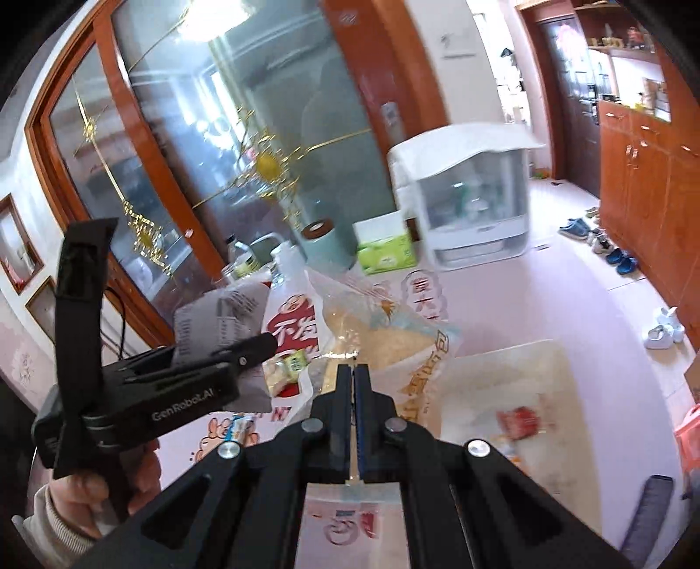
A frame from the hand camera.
What distance is the white plastic bag at (503, 385) from the camera at?
Answer: 33.9 cm
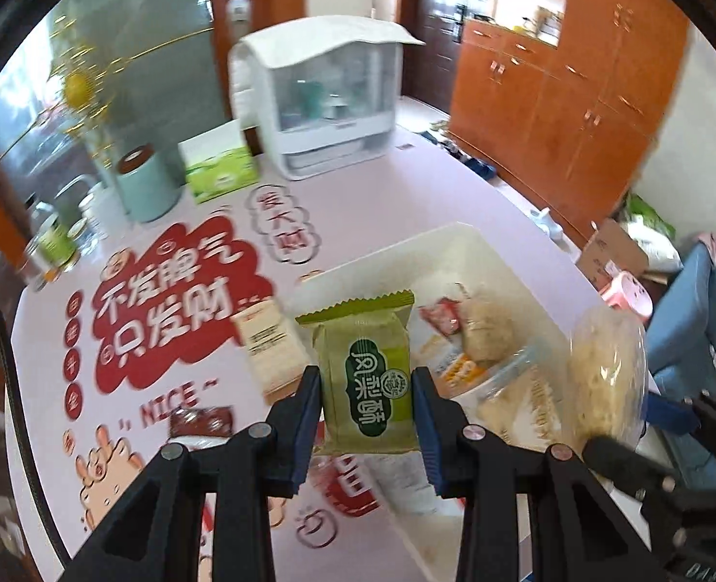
What distance is the tabletop at (412, 165) from the camera at?
Answer: 57.4 cm
